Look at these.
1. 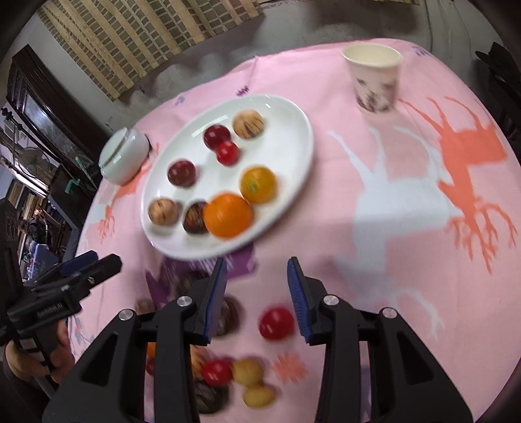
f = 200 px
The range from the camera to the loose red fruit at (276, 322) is fourteen centimetres.
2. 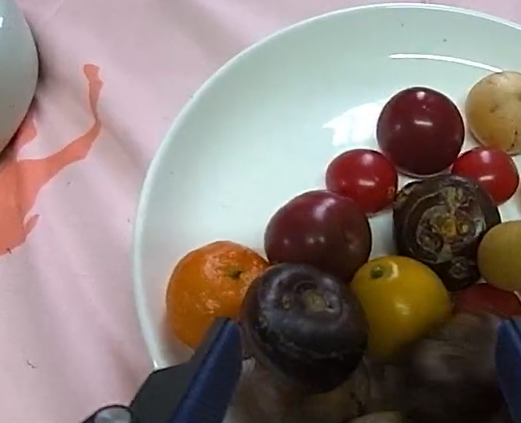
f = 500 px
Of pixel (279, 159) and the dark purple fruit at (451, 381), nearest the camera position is the dark purple fruit at (451, 381).
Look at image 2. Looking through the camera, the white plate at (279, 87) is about twenty-four centimetres away.
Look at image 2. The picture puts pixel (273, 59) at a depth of twenty-four centimetres.
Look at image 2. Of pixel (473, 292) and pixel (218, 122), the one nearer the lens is pixel (473, 292).
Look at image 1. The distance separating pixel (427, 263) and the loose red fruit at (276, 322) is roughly fourteen centimetres.
